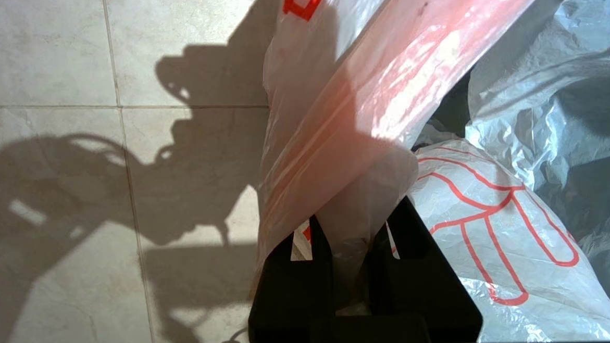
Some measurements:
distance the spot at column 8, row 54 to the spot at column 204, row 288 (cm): 32.1
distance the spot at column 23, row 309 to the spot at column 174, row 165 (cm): 24.9
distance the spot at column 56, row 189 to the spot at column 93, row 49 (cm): 15.6
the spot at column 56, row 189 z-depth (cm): 36.7
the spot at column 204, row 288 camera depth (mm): 422
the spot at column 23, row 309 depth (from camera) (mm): 393
